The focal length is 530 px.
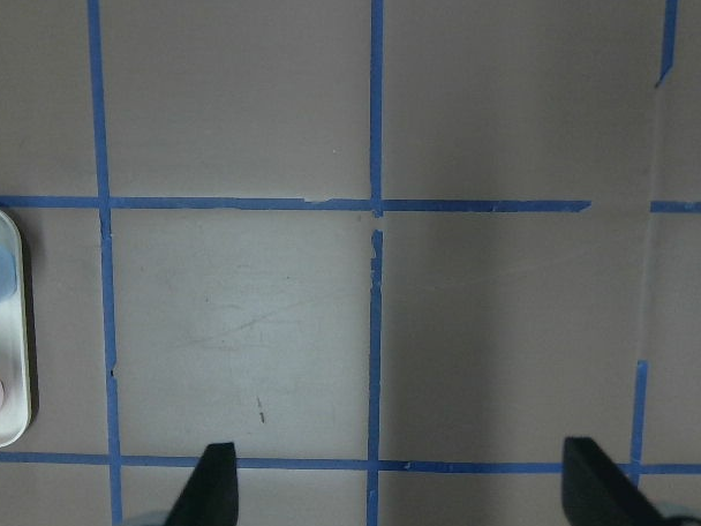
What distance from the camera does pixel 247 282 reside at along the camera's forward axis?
18.83 inches

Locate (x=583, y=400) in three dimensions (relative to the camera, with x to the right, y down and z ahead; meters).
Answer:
(0.212, 0.125, 0.484)

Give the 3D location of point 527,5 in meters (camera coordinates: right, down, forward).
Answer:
(0.148, -0.215, 0.443)

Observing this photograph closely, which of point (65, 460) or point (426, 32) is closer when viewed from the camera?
point (426, 32)

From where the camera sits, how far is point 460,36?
44.7 centimetres

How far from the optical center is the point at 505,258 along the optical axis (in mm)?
470

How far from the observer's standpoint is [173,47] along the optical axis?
1.489ft

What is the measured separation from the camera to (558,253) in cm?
46.8

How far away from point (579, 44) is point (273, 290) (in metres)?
0.335

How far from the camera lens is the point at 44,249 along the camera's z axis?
0.479 m

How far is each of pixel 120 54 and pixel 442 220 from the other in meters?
0.310

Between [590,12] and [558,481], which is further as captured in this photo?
[558,481]

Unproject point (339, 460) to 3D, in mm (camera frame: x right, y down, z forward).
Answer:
(-10, 183, 496)

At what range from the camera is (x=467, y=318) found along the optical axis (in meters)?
0.477

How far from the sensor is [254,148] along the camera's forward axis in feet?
1.519

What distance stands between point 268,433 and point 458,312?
20.7cm

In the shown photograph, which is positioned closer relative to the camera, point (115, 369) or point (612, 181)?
point (612, 181)

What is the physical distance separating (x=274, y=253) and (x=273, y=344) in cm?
8.3

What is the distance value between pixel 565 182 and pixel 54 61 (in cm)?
45.1

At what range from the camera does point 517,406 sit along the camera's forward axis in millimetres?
487

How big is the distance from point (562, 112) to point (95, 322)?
451mm
